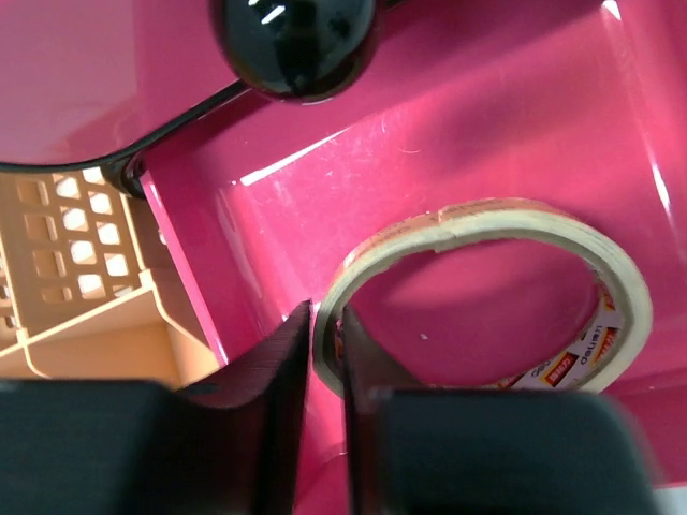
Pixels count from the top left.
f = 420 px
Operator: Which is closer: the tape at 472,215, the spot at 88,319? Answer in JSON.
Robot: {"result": "tape at 472,215"}
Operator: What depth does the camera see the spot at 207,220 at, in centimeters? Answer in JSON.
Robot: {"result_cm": 16.1}
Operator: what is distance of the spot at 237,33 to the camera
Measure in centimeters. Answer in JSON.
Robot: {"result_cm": 6.8}
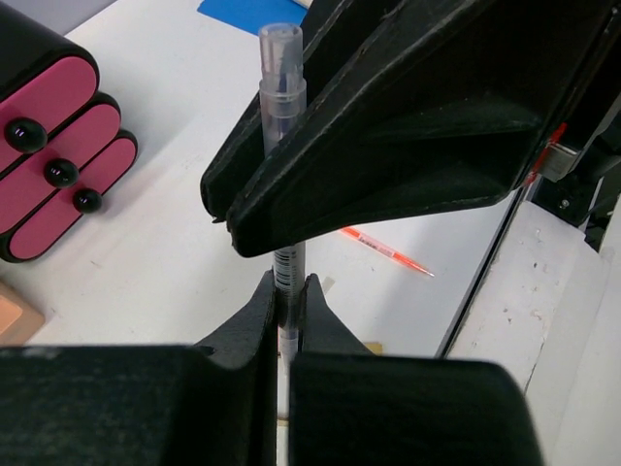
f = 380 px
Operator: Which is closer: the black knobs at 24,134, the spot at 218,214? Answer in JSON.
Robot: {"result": "spot at 218,214"}
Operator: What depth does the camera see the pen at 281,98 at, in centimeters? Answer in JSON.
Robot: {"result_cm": 7.8}
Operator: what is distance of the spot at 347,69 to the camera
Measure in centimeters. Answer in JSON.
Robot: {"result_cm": 7.7}
